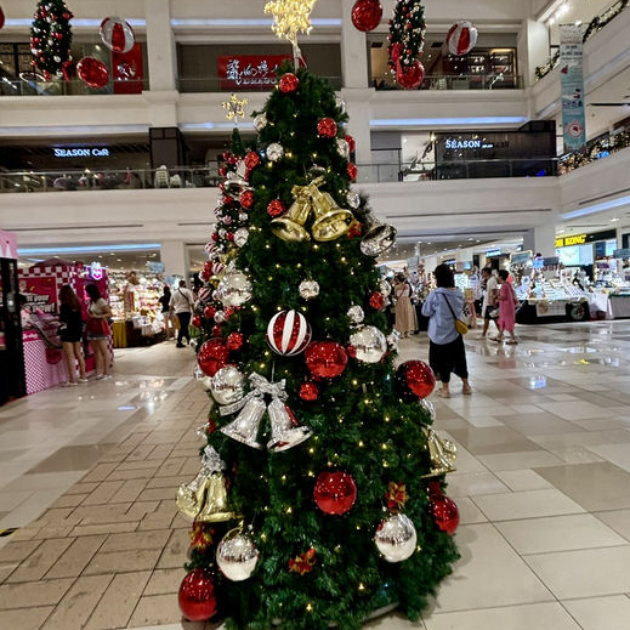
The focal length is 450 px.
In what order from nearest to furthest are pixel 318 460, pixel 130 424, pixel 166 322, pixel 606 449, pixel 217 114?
pixel 318 460 < pixel 606 449 < pixel 130 424 < pixel 166 322 < pixel 217 114

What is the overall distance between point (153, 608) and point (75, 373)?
20.7ft

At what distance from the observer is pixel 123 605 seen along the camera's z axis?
1915 mm

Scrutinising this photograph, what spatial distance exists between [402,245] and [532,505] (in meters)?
20.2

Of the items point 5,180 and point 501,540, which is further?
point 5,180

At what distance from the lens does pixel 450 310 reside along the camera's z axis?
180 inches

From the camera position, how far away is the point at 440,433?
3.84 m

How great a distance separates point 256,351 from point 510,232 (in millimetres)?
18499

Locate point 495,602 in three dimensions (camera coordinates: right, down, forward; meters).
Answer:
(0.70, 1.11, 1.78)

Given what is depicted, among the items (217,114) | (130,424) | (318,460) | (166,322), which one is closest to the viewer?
(318,460)

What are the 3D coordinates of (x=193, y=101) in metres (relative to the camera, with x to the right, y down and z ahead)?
(-4.67, -8.24, 17.38)

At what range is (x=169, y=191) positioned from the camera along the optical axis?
15669 millimetres

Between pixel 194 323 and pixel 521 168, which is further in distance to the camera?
pixel 521 168

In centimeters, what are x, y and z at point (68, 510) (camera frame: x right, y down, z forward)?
(-151, 119, 283)

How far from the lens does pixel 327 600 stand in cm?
166

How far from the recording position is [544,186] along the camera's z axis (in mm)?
16448

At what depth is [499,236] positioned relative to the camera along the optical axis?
19.1 m

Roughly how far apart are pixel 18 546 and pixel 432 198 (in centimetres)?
1601

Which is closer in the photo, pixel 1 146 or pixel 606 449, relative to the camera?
pixel 606 449

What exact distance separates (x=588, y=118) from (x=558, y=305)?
1147cm

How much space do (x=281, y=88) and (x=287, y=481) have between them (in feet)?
5.13

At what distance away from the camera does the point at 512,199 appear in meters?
16.4

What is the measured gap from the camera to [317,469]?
1718mm
